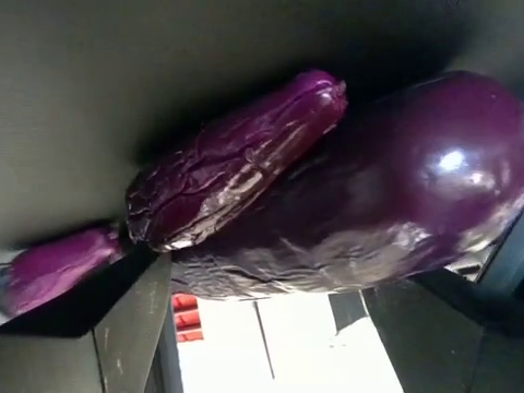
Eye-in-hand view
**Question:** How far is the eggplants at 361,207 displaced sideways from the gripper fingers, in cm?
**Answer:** 1.2 cm right

